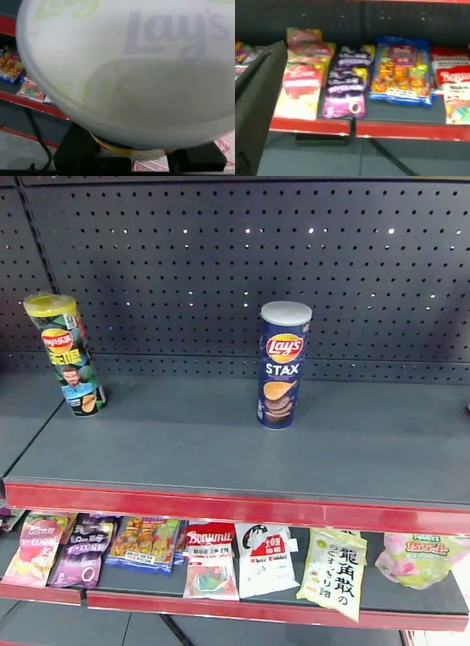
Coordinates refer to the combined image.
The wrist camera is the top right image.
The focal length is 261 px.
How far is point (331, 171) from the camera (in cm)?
96.3
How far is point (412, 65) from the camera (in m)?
0.74
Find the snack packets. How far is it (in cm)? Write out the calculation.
Pixel: (394, 74)
Endpoints: (374, 67), (432, 74)
Size in pixels = √((432 − 374)² + (74 − 67)²) = 58 px
Physical size ≈ 16.1 cm
Distance = focal length × physical size ÷ size in pixels = 261 × 16.1 ÷ 58 = 72.5 cm
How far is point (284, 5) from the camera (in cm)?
77.1
